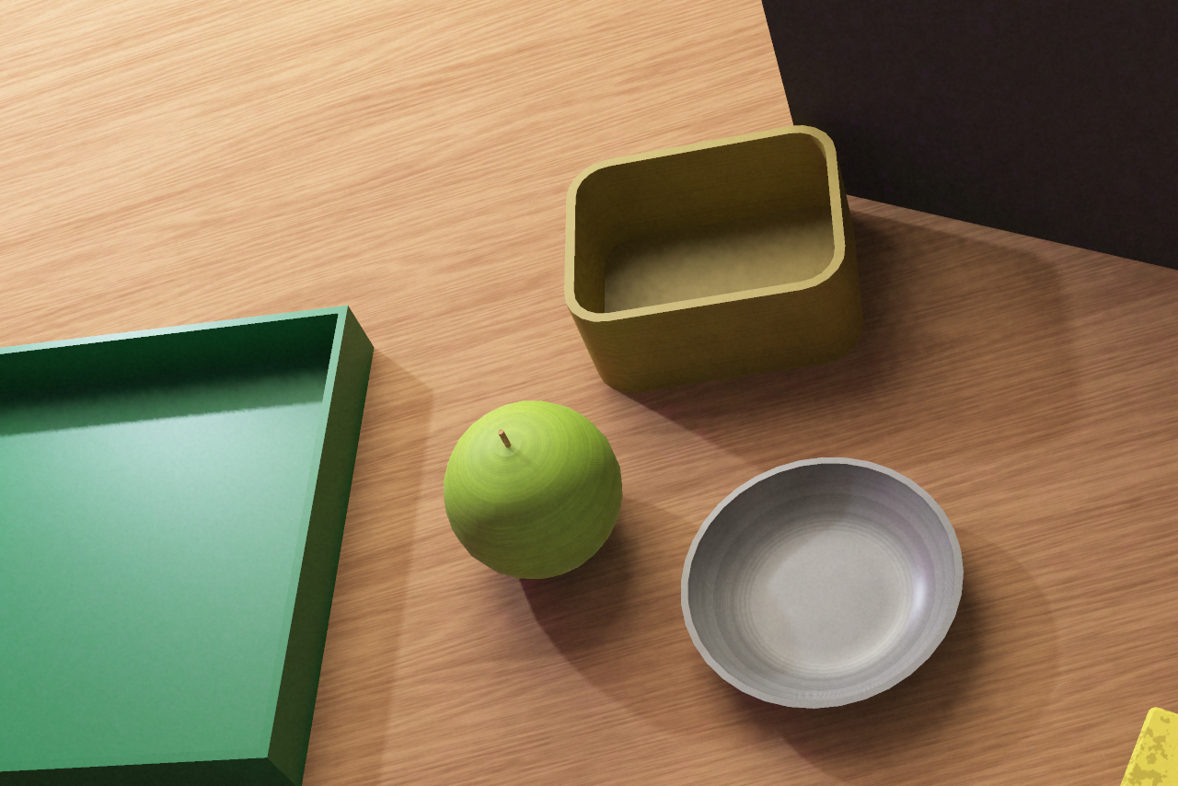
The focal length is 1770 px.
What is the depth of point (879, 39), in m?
0.746
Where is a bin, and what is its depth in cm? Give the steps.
Position in the image: (711, 248)
Edge pixels: (564, 282), (854, 237)
Span in the image = √((854 - 564)² + (282 - 237)²) = 293 px
Actual span ≈ 13.0 cm
Distance from the camera = focal length · actual span / span in the image = 1770 · 13.0 / 293 = 78.5 cm
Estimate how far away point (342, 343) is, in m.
0.838
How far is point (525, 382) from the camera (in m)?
0.837
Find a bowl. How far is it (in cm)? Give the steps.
Position in the image: (822, 583)
Edge pixels: (681, 583), (962, 583)
Span in the image = 962 - 681 = 281 px
Actual span ≈ 11.3 cm
Distance from the camera = focal length · actual span / span in the image = 1770 · 11.3 / 281 = 71.2 cm
